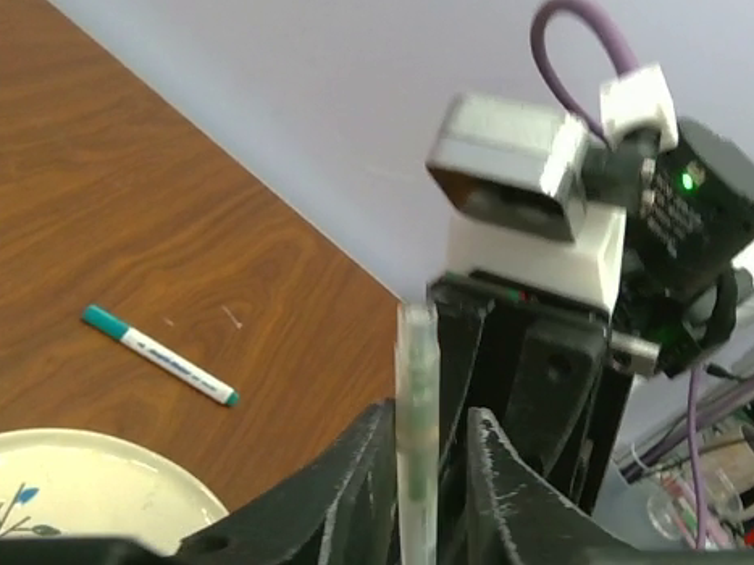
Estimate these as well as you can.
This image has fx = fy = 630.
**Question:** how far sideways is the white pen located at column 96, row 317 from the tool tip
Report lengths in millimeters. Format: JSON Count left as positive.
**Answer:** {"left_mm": 251}

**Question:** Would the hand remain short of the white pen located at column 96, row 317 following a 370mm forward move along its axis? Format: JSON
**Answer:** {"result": false}

